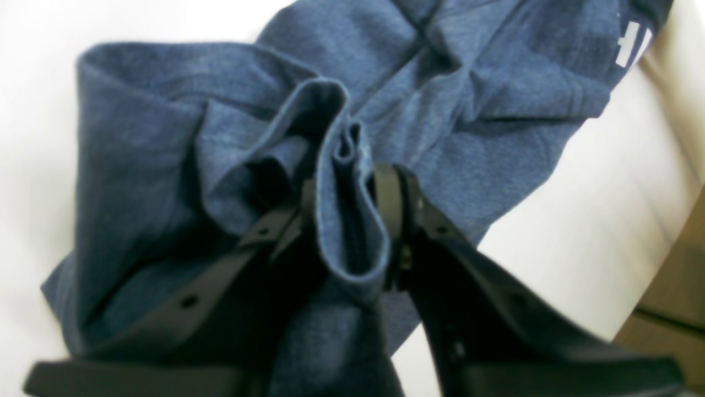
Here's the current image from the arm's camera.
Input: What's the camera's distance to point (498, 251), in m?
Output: 0.185 meters
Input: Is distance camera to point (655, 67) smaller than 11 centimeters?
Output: No
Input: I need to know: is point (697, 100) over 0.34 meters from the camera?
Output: No
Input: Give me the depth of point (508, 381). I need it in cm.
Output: 4.0 centimeters
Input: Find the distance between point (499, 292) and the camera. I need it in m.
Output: 0.062 meters
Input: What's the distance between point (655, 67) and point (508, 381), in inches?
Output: 10.4 inches
